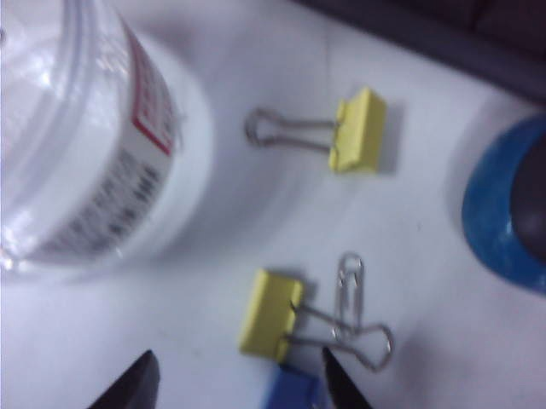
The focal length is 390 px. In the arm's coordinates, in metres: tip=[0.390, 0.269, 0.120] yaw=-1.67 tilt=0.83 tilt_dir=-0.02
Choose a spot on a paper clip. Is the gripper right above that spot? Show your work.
Paper clip: pixel (357, 127)
Going straight down, the gripper lands at: (256, 346)
Gap right in the image: about 0.032 m
Gap up in the image: about 0.070 m
Image right, in the arm's axes = (cos(yaw), sin(yaw)) = (cos(-1.67), sin(-1.67)) = (-0.099, -0.995)
Image up, in the arm's axes = (-sin(yaw), cos(yaw)) = (0.995, -0.099)
Move = gap right * image right + gap up * image up = 0.032 * (-0.099, -0.995) + 0.070 * (0.995, -0.099) = (0.066, -0.039) m
New position = tip + move = (0.390, 0.269) + (0.066, -0.039) = (0.456, 0.230) m
Length of the move = sqrt(0.066^2 + (-0.039)^2) = 0.077 m
Lined up (within 0.02 m)? 0.077 >= 0.02, so no
